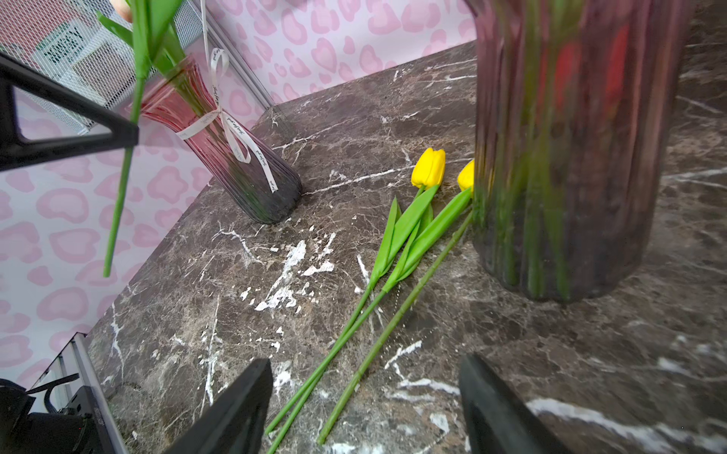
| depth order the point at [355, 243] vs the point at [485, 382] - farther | The point at [355, 243] |
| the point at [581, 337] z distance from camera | 171 mm |
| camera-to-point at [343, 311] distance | 270 mm |
